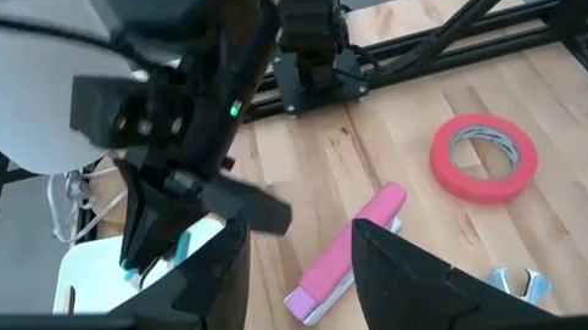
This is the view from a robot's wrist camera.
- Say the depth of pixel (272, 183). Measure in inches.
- 21 in
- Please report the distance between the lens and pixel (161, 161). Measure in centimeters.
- 25 cm
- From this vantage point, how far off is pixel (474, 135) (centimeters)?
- 54 cm
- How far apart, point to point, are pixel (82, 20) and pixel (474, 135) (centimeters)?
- 48 cm
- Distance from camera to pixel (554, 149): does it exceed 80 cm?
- nope
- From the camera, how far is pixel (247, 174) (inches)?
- 22 in
